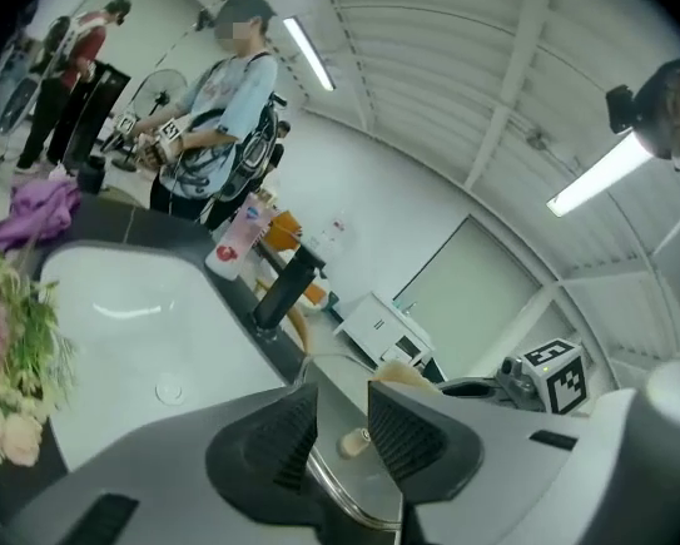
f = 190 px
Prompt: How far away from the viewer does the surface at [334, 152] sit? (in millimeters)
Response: About 3203 millimeters.

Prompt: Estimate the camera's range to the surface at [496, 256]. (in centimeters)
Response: About 234.1 centimeters.

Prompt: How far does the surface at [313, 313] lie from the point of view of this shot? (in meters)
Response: About 2.450 meters.

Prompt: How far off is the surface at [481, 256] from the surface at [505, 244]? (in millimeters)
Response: About 419 millimeters.

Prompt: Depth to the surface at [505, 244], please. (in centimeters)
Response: About 227.1 centimeters.

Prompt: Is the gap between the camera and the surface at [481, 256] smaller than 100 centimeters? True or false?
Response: False.

